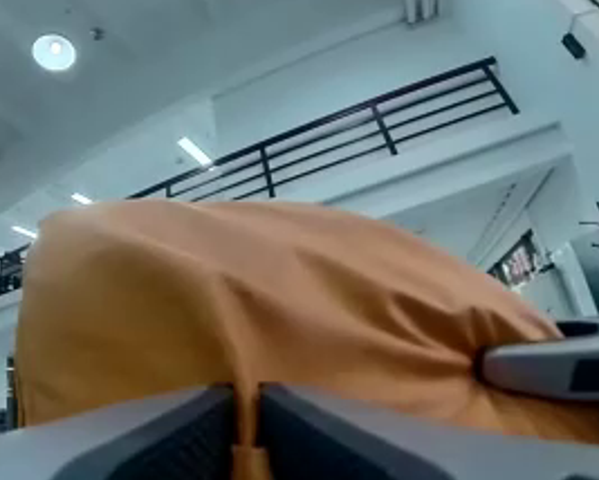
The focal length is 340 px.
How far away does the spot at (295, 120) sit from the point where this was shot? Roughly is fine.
388cm
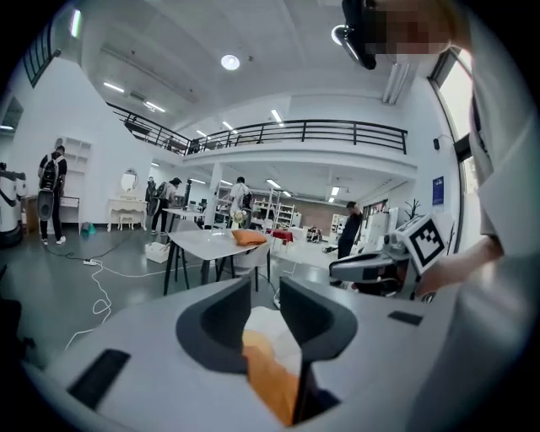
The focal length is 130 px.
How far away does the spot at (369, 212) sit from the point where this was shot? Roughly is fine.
524cm
